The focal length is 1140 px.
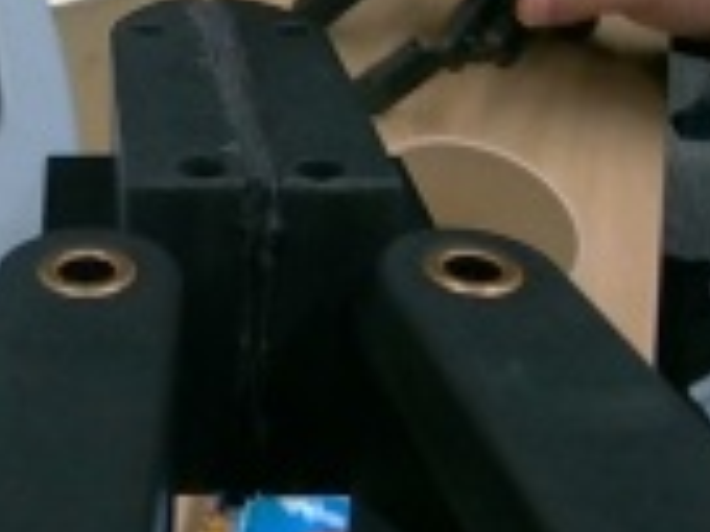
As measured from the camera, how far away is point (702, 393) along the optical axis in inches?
21.92

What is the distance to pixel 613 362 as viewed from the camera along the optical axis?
0.244 feet

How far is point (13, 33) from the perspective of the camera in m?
0.152

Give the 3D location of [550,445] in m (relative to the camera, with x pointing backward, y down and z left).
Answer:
(-0.066, 0.010, -0.010)

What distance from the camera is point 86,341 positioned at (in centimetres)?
7.0

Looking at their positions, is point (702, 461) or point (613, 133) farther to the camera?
point (613, 133)

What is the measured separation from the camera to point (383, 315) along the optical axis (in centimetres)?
8.1

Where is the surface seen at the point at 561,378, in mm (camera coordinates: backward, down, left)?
(-72, 6, -12)

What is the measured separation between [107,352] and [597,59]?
1.826 ft

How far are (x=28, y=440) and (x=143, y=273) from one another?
0.060 ft

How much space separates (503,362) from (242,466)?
3.0 centimetres

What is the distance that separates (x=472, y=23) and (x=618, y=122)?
0.352 ft

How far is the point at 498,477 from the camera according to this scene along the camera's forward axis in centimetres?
6.5

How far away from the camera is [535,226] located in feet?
1.353

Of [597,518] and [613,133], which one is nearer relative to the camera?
[597,518]

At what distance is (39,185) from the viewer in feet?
0.448

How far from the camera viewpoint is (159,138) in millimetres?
91

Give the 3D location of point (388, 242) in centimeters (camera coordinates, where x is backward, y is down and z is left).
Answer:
(-9.0, -0.2, -0.2)

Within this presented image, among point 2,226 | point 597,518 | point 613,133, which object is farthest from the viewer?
point 613,133

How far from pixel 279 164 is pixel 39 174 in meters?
0.058

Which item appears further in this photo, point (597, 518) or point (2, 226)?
point (2, 226)

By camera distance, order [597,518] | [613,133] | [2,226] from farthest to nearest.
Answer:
1. [613,133]
2. [2,226]
3. [597,518]
